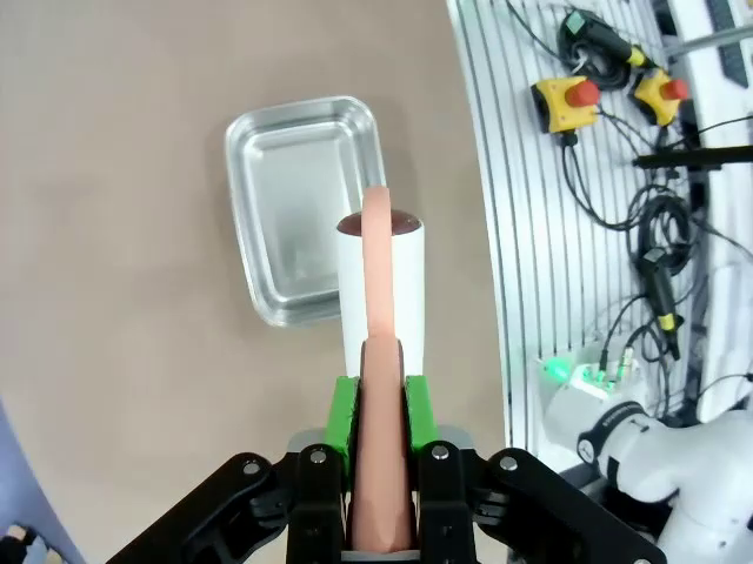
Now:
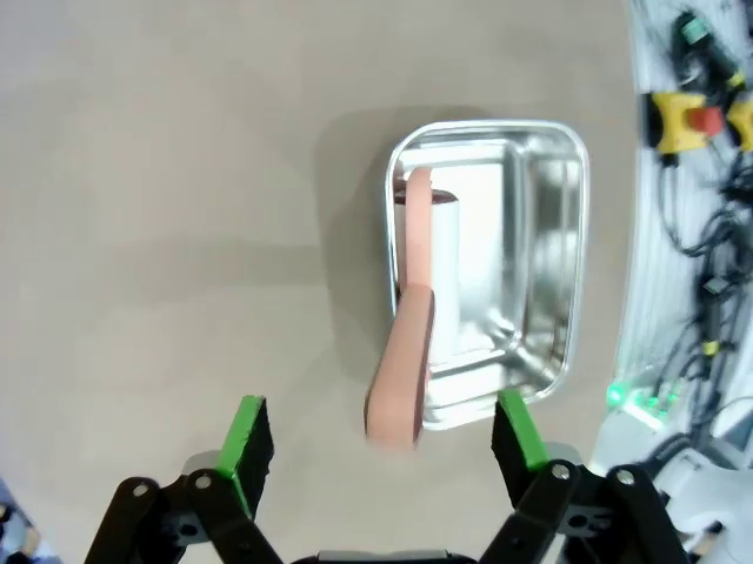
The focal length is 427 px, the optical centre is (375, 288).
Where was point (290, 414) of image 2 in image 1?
[204, 335]
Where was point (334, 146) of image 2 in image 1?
[220, 144]
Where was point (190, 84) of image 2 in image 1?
[136, 116]
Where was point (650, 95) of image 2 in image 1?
[535, 85]
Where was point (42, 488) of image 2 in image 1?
[35, 407]
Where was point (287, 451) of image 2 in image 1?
[205, 369]
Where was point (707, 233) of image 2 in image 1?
[636, 207]
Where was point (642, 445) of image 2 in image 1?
[592, 415]
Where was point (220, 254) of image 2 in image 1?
[154, 217]
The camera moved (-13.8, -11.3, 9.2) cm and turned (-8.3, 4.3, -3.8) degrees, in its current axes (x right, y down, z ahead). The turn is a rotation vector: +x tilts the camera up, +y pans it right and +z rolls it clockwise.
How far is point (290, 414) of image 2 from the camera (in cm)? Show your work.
Match in image 1: (204, 335)
Lens distortion: too large to triangulate
Depth by eye ≈ 29.5 cm
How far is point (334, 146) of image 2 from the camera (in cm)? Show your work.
Match in image 1: (220, 144)
Lens distortion: too large to triangulate
Depth by eye ≈ 24.3 cm
